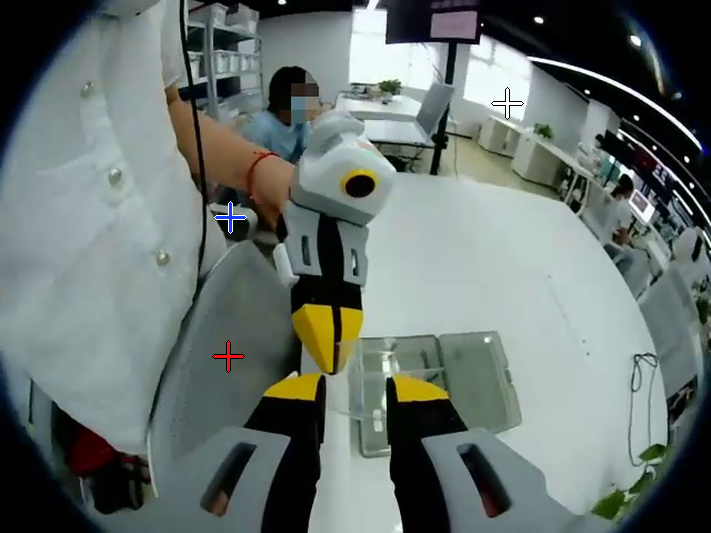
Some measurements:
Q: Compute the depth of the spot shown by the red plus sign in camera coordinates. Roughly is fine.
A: 24 cm
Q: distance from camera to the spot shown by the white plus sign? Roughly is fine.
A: 325 cm
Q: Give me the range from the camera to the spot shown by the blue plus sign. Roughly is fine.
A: 106 cm
